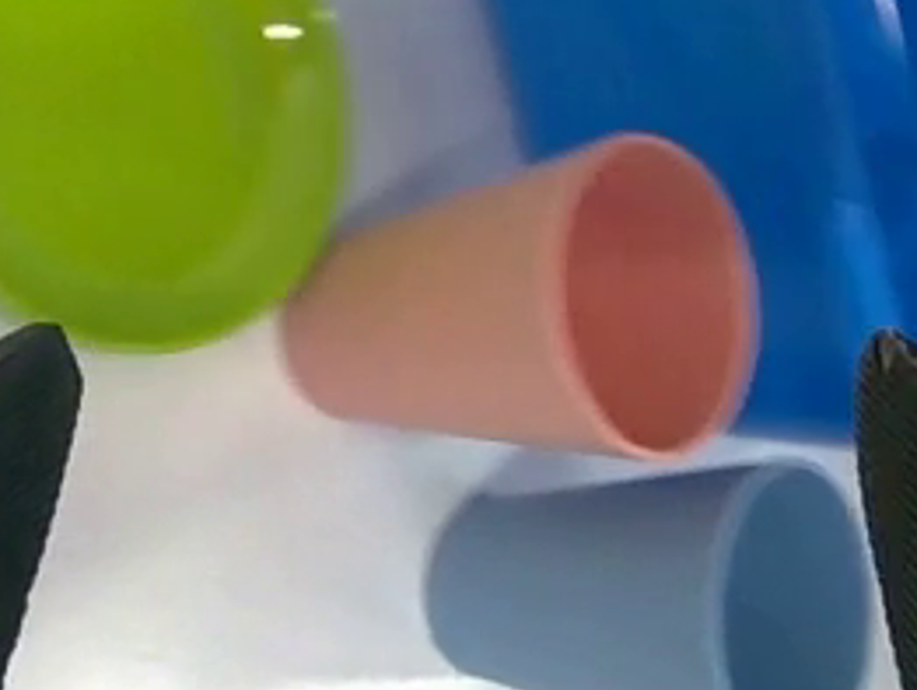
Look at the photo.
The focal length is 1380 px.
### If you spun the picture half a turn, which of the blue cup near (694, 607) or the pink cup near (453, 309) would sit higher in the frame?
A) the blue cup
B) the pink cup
A) the blue cup

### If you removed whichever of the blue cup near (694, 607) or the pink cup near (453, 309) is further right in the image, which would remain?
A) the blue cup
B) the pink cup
B) the pink cup

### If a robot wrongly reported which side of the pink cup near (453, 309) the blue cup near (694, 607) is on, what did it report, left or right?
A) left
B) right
A) left

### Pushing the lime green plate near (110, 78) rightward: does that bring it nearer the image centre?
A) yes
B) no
A) yes

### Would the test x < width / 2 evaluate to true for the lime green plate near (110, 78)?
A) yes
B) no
A) yes

